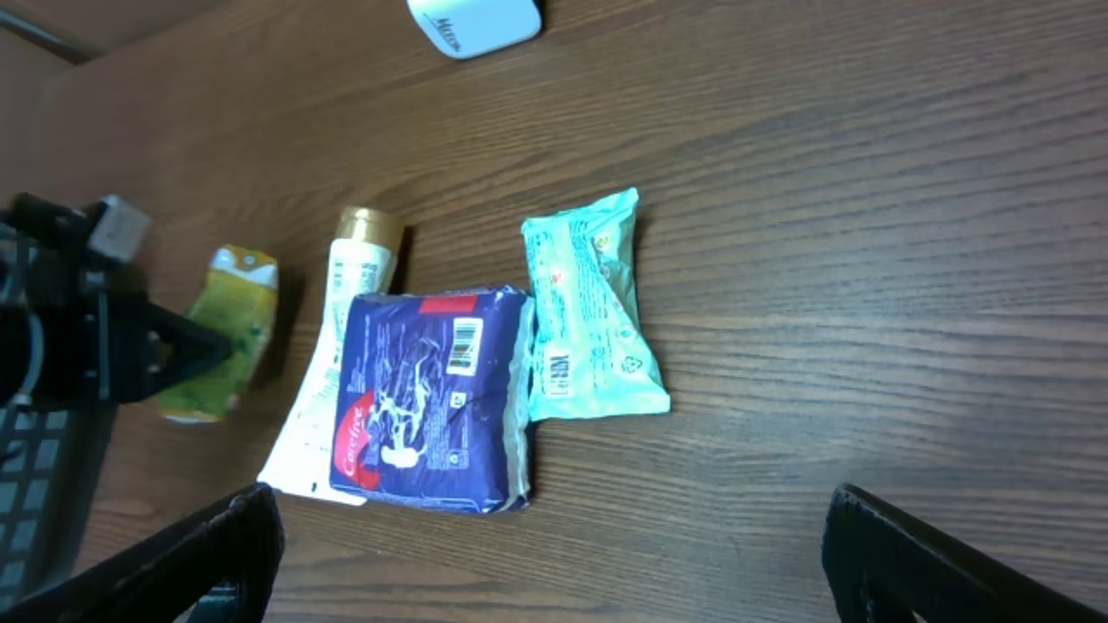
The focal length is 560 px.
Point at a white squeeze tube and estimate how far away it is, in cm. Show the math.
Pixel: (371, 232)
Endpoints: (310, 497), (358, 209)
Size in pixels = √((358 - 310)² + (497 - 209)²) = 292 px
True size ≈ 20.9 cm
Depth = focal length × true size / size in pixels = 560 × 20.9 / 292 = 40.1 cm
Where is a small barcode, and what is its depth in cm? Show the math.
Pixel: (468, 326)
Endpoints: (461, 373), (469, 319)
Size in pixels = √((469 - 461)² + (373 - 319)²) = 55 px
True size ≈ 3.1 cm
Depth = focal length × true size / size in pixels = 560 × 3.1 / 55 = 31.6 cm
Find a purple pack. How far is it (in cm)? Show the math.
Pixel: (428, 452)
Endpoints: (429, 508), (435, 297)
Size in pixels = √((435 - 429)² + (508 - 297)²) = 211 px
True size ≈ 12.1 cm
Depth = focal length × true size / size in pixels = 560 × 12.1 / 211 = 32.1 cm
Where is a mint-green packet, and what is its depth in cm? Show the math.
Pixel: (598, 378)
Endpoints: (585, 206), (600, 415)
Size in pixels = √((600 - 585)² + (415 - 206)²) = 210 px
True size ≈ 12.2 cm
Depth = focal length × true size / size in pixels = 560 × 12.2 / 210 = 32.5 cm
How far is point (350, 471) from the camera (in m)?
0.34
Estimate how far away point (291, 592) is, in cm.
41.8
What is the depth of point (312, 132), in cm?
51.4
